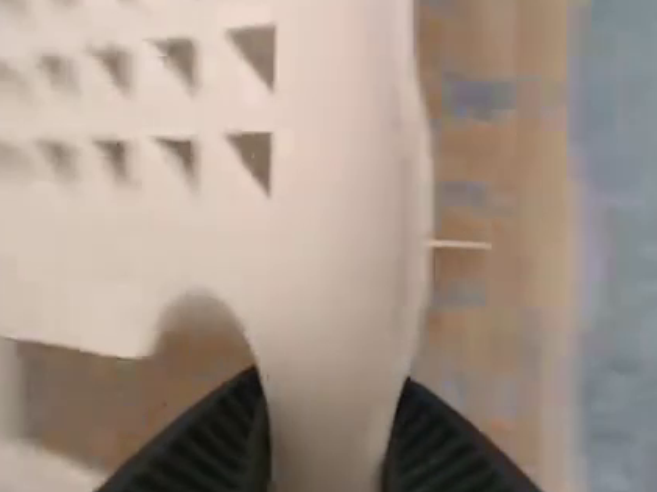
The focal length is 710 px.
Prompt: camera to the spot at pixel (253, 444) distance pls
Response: ~10.5 cm.

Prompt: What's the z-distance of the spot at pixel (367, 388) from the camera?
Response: ~11.2 cm.

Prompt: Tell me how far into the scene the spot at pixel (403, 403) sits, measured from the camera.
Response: ~11.3 cm.

